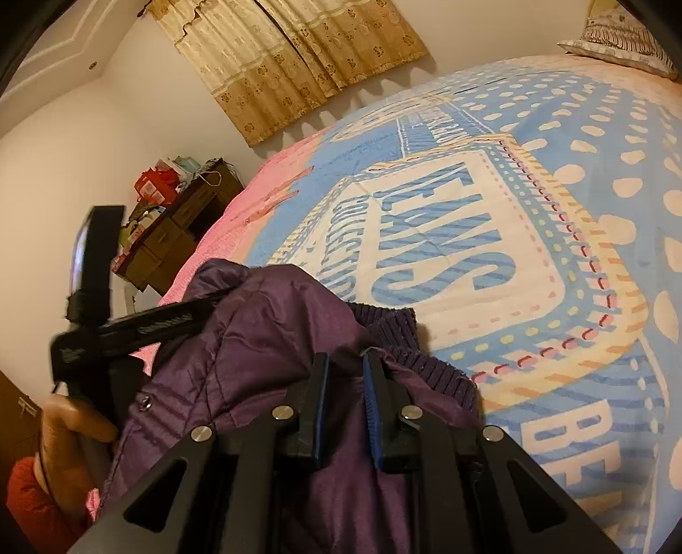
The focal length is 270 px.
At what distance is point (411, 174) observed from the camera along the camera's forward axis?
261 mm

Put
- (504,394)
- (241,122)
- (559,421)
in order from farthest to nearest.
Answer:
1. (241,122)
2. (504,394)
3. (559,421)

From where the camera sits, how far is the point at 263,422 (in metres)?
0.07

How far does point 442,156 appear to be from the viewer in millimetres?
253

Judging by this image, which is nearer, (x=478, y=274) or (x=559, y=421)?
(x=559, y=421)

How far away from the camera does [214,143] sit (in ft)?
6.02

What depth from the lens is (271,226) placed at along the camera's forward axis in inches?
15.73

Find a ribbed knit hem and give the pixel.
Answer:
(407,337)

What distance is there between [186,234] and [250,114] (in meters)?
0.96

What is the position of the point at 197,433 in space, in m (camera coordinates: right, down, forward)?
(-0.044, 0.046, 0.063)

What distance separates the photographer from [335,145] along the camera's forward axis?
0.57 m

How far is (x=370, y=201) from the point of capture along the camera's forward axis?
10.63 inches

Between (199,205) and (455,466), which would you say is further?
(199,205)

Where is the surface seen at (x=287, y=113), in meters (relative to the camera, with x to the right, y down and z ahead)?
(-0.369, -1.134, 1.575)

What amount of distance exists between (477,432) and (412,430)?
21 millimetres

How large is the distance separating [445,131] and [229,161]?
2.12 meters

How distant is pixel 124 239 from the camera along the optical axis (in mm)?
1359

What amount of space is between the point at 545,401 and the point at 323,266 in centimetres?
19.6
